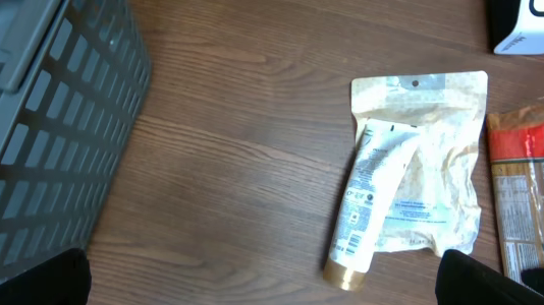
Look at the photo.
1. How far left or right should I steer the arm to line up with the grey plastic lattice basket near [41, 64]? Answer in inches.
5 to the left
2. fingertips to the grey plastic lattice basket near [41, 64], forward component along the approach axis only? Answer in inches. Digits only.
5
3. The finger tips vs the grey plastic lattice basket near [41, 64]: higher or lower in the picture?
lower
